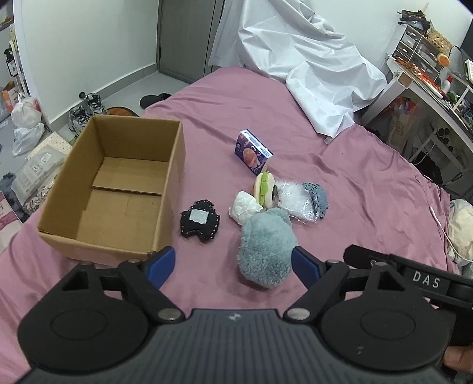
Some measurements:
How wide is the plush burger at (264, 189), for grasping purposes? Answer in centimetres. Approximately 2.9 centimetres.
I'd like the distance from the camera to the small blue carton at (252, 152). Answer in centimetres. Approximately 36.1 centimetres.
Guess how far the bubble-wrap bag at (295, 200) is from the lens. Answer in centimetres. Approximately 32.6 centimetres.
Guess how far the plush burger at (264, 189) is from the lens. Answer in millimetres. Approximately 315 millimetres.
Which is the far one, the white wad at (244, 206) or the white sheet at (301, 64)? The white sheet.
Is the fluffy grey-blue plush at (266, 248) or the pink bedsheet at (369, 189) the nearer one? The fluffy grey-blue plush.
